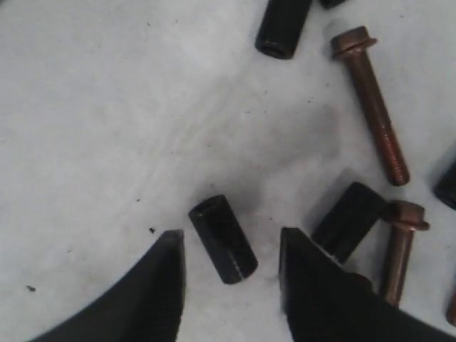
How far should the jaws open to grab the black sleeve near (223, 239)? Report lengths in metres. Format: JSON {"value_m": 0.016}
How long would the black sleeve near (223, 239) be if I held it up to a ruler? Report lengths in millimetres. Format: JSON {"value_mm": 34}
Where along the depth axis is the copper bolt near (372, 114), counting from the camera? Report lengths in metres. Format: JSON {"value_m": 0.146}
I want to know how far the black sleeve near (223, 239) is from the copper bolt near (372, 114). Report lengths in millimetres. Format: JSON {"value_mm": 79}
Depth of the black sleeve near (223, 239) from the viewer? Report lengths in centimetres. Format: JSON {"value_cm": 13.4}
